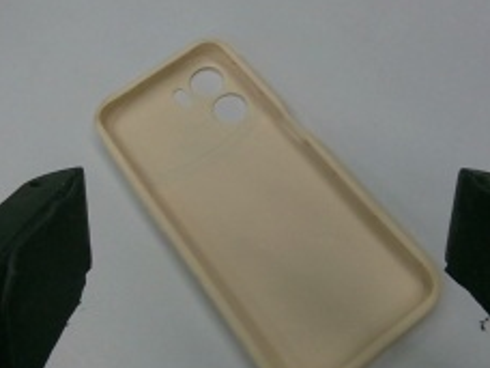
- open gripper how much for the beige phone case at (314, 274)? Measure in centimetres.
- 7.9 centimetres
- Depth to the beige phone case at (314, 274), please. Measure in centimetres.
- 19.8 centimetres
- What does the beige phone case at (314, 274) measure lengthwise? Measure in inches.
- 6.7 inches
